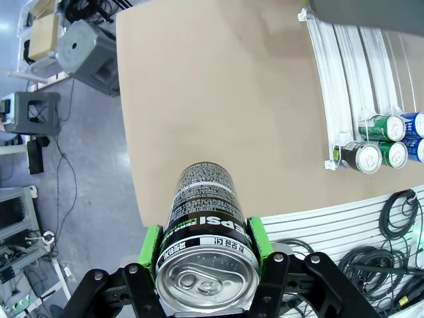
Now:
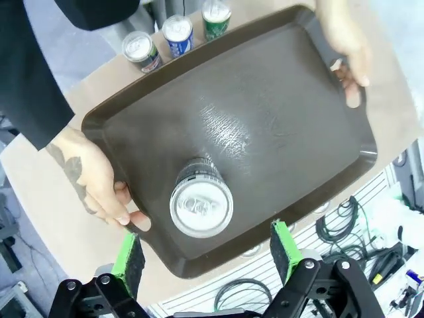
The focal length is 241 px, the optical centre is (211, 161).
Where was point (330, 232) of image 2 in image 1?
[389, 226]
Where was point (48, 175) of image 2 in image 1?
[171, 43]
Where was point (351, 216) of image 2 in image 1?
[409, 219]
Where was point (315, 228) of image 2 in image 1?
[379, 215]
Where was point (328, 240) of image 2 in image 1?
[387, 233]
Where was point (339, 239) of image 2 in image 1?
[394, 237]
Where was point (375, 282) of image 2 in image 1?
[401, 303]
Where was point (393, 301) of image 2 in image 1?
out of view
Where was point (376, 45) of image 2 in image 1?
out of view
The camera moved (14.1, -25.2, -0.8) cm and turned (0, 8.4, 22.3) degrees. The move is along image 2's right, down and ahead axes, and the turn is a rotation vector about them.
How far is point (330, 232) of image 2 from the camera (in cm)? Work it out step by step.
Same point in image 1: (389, 226)
Lens distortion: too large to triangulate
Depth ≈ 73.8 cm
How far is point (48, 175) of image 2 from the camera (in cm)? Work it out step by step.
Same point in image 1: (171, 43)
Lens distortion: too large to triangulate
Depth ≈ 51.9 cm
